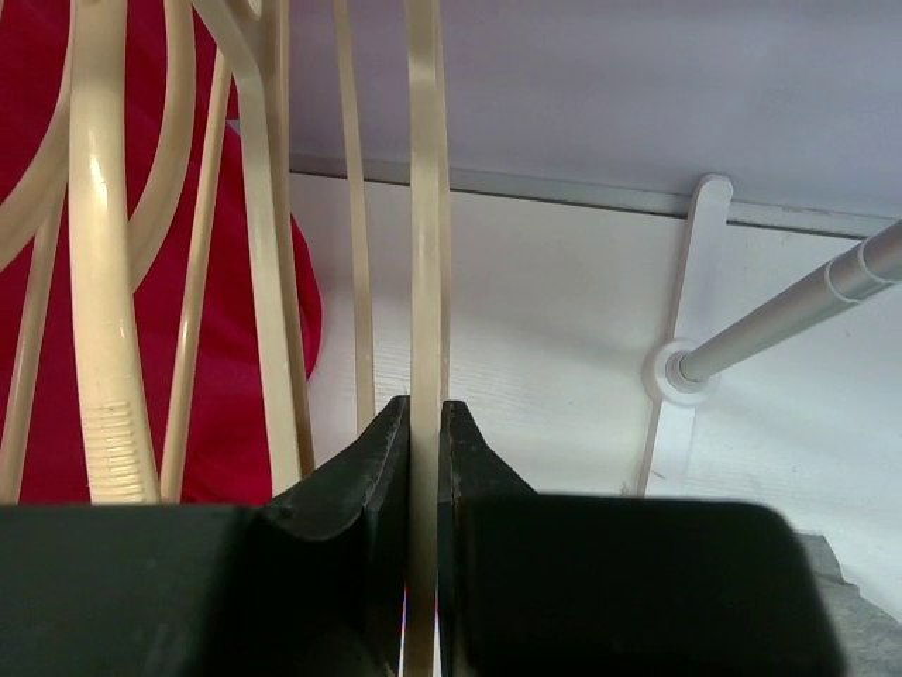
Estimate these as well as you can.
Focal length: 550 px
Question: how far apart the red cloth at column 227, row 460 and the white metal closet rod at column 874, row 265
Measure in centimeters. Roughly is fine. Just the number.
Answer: 44

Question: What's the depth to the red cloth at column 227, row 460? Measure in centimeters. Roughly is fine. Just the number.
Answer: 45

